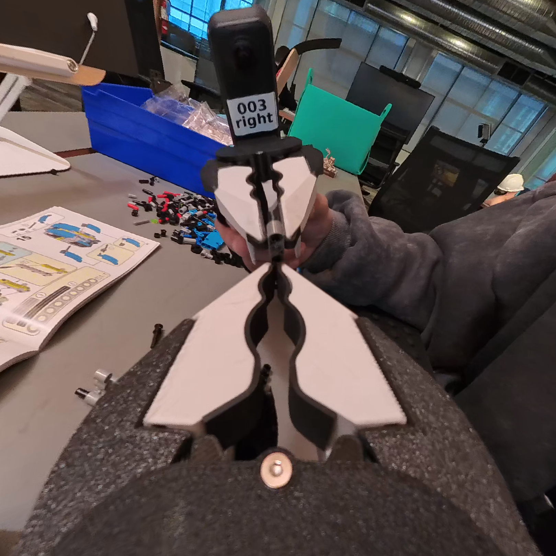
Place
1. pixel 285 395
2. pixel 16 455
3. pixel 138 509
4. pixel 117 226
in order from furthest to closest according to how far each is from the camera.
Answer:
pixel 117 226
pixel 285 395
pixel 16 455
pixel 138 509

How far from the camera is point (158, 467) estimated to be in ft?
0.18

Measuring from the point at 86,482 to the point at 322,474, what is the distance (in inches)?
1.78

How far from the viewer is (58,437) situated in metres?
0.16

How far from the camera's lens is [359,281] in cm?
34.5

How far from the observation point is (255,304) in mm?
101

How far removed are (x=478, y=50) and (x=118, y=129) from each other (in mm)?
6828

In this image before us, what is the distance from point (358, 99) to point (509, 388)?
6.00 metres

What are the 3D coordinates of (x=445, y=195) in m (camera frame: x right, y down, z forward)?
(0.772, -0.370, 1.278)

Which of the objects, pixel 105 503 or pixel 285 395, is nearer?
pixel 105 503

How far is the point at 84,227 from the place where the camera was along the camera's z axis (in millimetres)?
329

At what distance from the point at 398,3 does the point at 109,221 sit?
22.467 ft

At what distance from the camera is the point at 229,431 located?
6.7 cm

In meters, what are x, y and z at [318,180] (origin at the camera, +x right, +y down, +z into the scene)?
(0.149, -0.347, 1.014)

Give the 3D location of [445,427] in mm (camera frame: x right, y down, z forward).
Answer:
(38, 34, 61)

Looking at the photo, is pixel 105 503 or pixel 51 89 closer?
pixel 105 503

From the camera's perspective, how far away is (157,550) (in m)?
0.04

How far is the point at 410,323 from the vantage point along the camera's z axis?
37.2 centimetres

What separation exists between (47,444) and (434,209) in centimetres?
148.6

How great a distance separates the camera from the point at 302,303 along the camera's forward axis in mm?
102

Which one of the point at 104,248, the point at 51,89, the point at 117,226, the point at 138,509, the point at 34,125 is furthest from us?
the point at 51,89

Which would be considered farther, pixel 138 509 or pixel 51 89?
pixel 51 89

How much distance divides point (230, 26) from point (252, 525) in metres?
0.26
